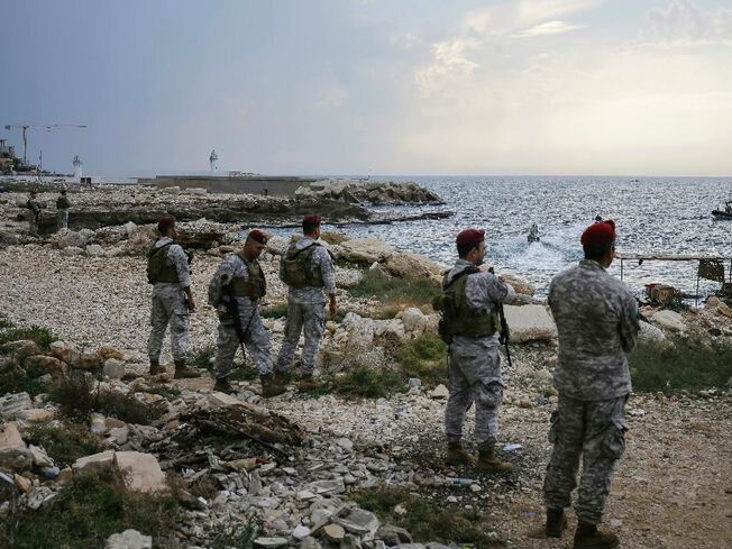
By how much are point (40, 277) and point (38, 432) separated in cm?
1226

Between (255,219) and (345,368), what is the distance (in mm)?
38811

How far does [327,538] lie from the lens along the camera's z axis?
4.48m

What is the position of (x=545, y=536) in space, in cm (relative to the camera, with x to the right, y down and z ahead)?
(118, 173, 474)

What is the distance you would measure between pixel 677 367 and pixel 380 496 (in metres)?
6.21

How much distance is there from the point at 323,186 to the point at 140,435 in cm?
7141

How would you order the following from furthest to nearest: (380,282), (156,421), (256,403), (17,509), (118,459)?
(380,282), (256,403), (156,421), (118,459), (17,509)

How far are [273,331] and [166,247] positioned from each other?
3.28m

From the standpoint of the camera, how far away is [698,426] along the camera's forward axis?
747cm

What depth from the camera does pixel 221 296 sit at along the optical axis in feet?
25.4

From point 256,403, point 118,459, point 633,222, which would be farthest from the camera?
point 633,222

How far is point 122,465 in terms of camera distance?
4909mm

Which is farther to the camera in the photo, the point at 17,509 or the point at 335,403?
the point at 335,403

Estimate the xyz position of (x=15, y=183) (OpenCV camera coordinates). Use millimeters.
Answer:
(-34918, -9049, 71657)

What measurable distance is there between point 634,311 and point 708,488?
7.15 ft

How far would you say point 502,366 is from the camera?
32.0 feet

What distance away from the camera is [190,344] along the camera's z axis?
34.4 feet

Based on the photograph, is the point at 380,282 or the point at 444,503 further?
the point at 380,282

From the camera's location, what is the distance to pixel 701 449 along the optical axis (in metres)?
6.67

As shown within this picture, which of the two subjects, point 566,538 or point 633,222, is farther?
point 633,222

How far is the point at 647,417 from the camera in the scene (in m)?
7.80

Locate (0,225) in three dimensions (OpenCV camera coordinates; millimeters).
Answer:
(-14924, -2017, 29406)

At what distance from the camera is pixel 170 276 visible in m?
8.50
